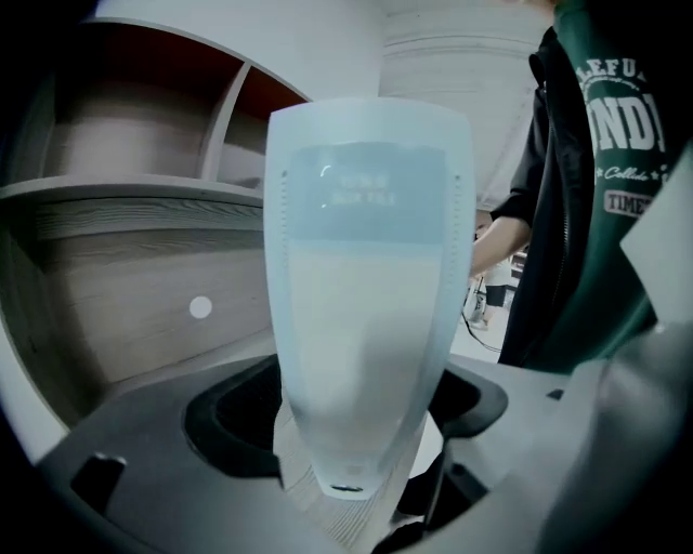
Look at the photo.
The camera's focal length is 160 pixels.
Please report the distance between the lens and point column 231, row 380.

The camera is separated from point column 231, row 380 by 0.062 metres.

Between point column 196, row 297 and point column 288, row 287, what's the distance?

The estimated distance from point column 288, row 287 to point column 196, row 297 is 0.361 metres.

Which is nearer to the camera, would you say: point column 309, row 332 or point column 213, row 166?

The nearer to the camera, of point column 309, row 332 and point column 213, row 166, is point column 309, row 332.

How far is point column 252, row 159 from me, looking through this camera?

Looking through the camera, point column 252, row 159 is about 0.292 metres away.

